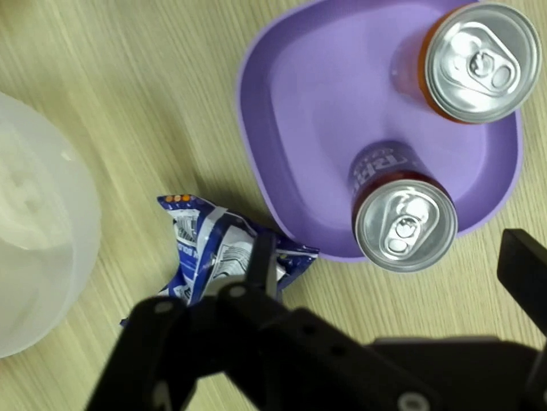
Q: How far is the surface at <9, 112> away from the surface at <236, 69>? Don't use digits.
A: six inches
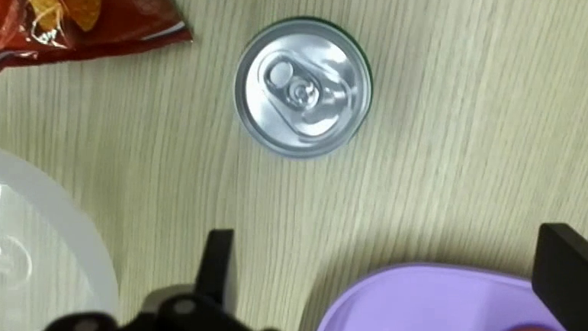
Q: How far is the surface at <77, 12> away from the surface at <110, 24>? Don't use digits.
A: one inch
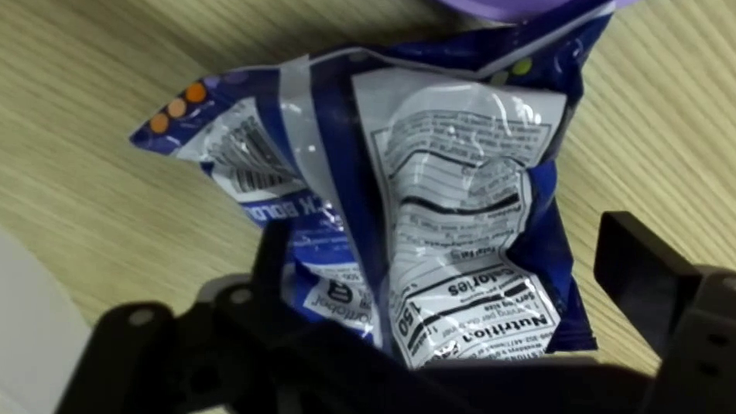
Q: How far is the surface at <66, 80> away from the surface at <168, 259>? Don't use digits.
A: three inches
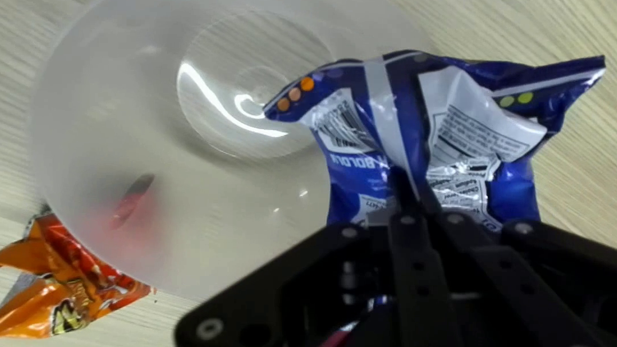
Q: How far is the surface at <344, 241> away from the surface at <167, 150>? Don't use digits.
A: eight inches
